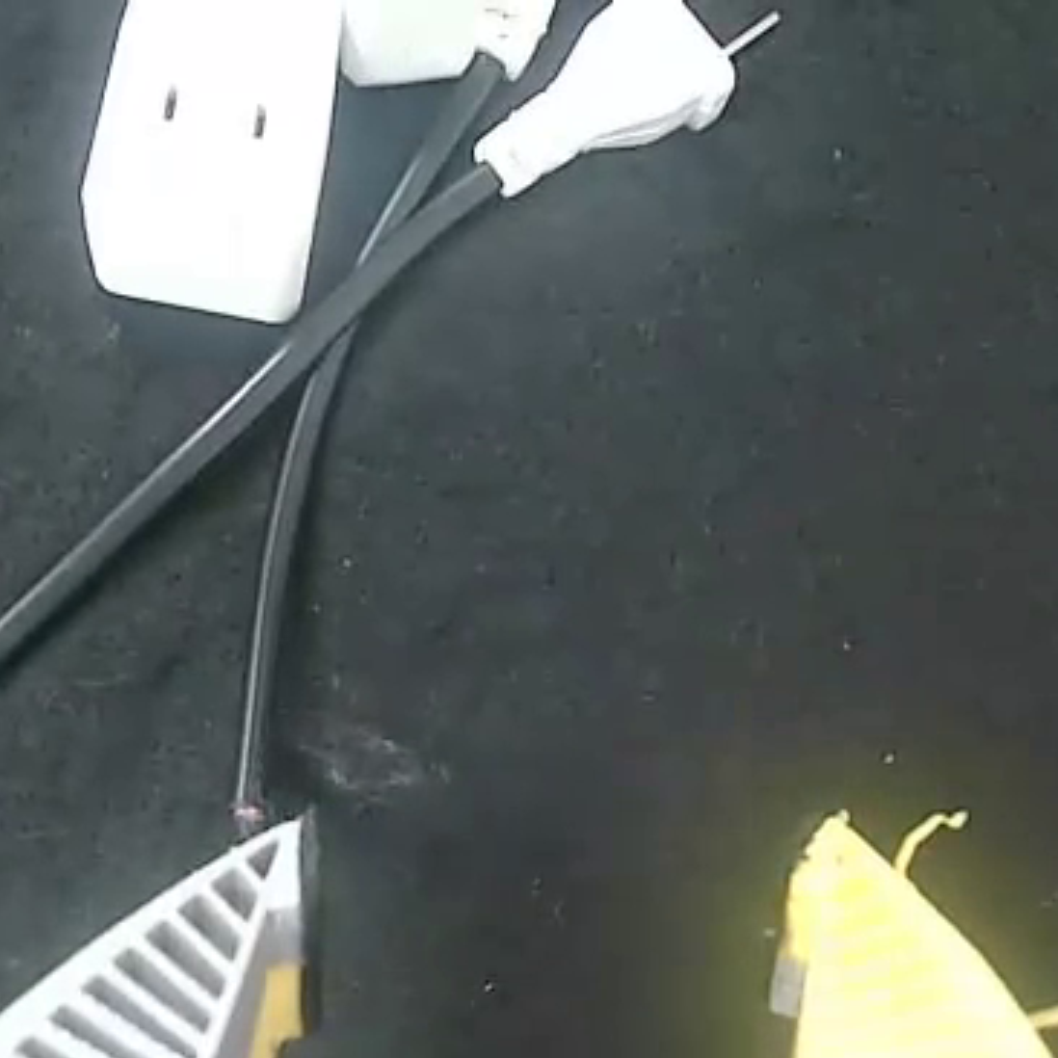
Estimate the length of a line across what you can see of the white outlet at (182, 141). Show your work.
Physical size ≈ 2.9 cm
Edge pixels: (98, 126), (325, 167)
Apparent size = √((325 - 98)² + (167 - 126)²) = 231 px
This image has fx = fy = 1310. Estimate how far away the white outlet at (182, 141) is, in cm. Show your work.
Depth = focal length · physical size / apparent size = 1310 · 2.9 / 231 = 16.4 cm
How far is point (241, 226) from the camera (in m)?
0.171
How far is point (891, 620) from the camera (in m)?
0.197
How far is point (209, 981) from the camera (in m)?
0.108
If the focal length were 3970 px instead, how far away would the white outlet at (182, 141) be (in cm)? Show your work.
Depth = focal length · physical size / apparent size = 3970 · 2.9 / 231 = 49.8 cm
